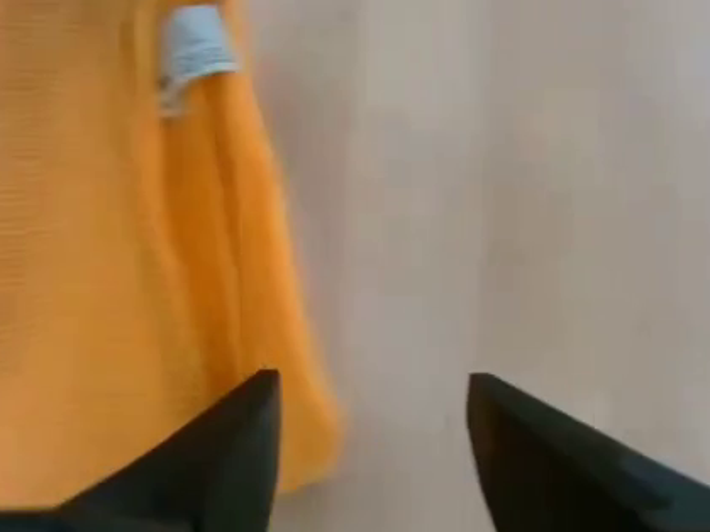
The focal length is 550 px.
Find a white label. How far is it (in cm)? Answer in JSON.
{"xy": [197, 53], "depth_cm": 13.3}
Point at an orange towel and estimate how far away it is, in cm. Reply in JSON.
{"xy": [61, 280], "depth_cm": 13.6}
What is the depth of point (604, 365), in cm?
18.2
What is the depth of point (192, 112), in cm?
13.9
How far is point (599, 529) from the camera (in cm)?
6.2
